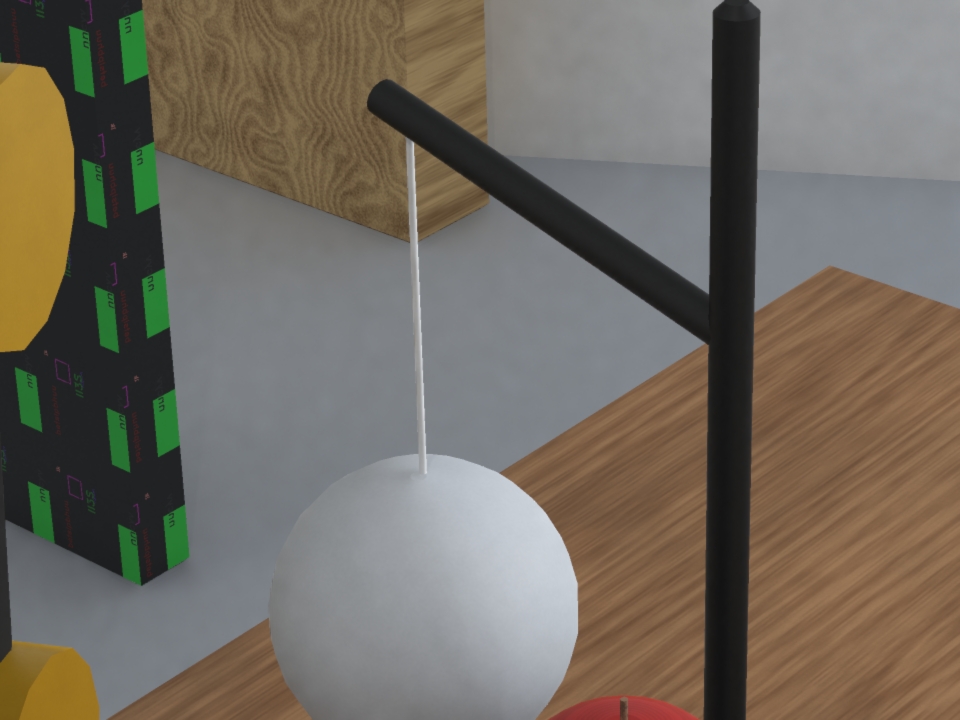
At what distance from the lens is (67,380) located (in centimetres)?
250.1

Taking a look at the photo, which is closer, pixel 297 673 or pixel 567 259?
pixel 297 673

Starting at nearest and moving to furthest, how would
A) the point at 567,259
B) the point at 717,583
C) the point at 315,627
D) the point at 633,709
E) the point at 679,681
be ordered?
the point at 717,583, the point at 315,627, the point at 633,709, the point at 679,681, the point at 567,259

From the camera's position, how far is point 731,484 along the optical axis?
554 mm

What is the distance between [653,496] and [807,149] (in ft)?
6.740

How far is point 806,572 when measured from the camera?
1158 mm

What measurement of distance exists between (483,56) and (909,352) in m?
1.826

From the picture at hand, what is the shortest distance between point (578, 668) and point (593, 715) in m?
0.154

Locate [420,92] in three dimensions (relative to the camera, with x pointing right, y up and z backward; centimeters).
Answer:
(-6.0, 27.1, -303.8)

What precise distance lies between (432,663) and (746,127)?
0.490 feet

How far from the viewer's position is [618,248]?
1.822ft

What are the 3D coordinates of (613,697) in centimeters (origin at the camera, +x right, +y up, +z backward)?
(4.3, -10.9, -96.7)

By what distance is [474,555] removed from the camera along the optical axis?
0.616m

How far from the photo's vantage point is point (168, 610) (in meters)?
2.519

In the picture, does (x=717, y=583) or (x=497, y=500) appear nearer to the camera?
(x=717, y=583)

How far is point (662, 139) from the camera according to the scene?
325.2 centimetres

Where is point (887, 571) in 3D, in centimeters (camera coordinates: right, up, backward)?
(15.7, -8.2, -115.7)

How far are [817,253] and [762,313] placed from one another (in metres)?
1.739

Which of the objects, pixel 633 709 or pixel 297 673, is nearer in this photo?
pixel 297 673

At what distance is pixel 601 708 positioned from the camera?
3.132 ft

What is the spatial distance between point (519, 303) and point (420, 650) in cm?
238.0

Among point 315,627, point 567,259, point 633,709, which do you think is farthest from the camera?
point 567,259

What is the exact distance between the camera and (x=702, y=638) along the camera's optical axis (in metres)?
1.120
